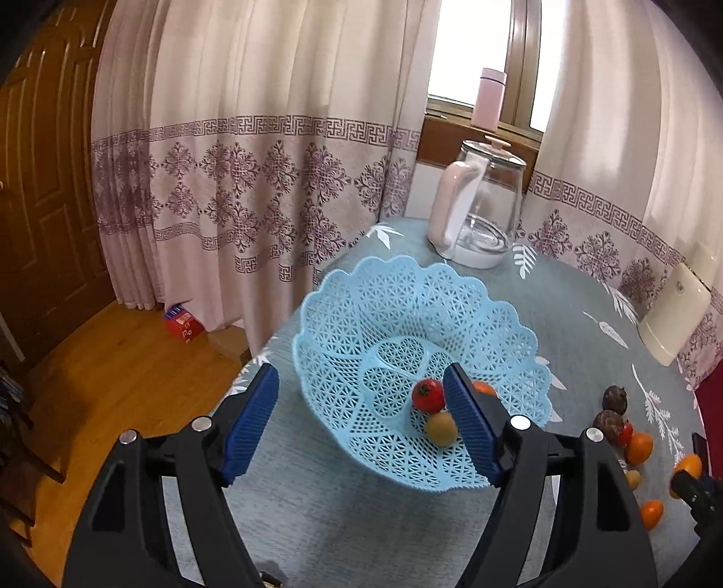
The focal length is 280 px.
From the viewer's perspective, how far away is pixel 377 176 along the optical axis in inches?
22.83

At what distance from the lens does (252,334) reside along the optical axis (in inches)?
36.79

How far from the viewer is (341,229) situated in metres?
0.671

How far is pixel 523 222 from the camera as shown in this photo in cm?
52.0

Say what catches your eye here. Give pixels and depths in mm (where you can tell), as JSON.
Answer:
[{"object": "brownish-yellow fruit", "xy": [442, 428], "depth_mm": 181}, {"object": "pink handle", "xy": [450, 197], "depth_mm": 340}, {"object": "blue lattice basket", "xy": [362, 317], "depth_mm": 261}, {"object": "red tomato", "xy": [427, 395], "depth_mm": 199}, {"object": "wooden floor", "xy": [113, 371]}]

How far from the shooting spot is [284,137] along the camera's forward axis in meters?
0.567

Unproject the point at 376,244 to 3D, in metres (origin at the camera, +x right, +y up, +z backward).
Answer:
(0.027, 0.080, -0.424)

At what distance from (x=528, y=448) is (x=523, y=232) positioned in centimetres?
59.4

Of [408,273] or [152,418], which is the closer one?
[408,273]

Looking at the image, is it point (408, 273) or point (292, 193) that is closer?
point (408, 273)

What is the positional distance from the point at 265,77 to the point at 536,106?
0.705 metres

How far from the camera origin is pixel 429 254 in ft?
1.430

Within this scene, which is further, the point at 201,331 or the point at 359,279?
the point at 201,331

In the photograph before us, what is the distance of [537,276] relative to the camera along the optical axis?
1.405 feet

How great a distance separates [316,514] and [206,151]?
0.923 meters

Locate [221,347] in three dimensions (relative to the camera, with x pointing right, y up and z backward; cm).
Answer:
(-58.3, -21.7, -107.0)

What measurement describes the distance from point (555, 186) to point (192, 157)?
41.08 inches

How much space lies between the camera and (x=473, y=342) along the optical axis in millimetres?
266
